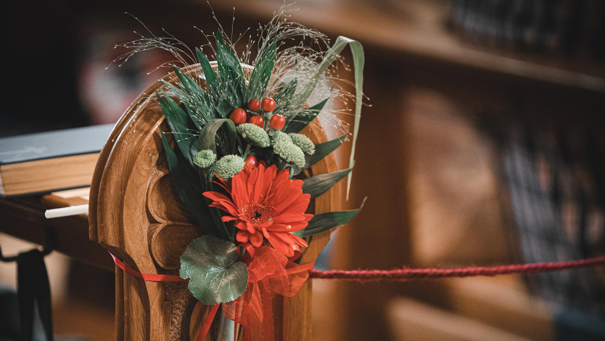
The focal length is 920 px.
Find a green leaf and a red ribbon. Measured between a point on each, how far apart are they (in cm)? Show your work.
Green leaf: at (357, 80), depth ≈ 77.6 cm
Red ribbon: at (249, 310), depth ≈ 78.3 cm
Gap across the image ≈ 21.5 cm
Depth gap = 78.3 − 77.6 = 0.7 cm
Straight-line distance = √(gap across the image² + depth gap²) = √(21.5² + 0.7²) = 21.5 cm
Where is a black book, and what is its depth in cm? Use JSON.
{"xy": [30, 160], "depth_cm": 95.0}
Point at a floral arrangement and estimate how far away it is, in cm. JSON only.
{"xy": [251, 157], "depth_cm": 75.6}
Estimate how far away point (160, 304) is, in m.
0.769
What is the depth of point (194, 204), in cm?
76.4
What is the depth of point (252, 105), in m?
0.754
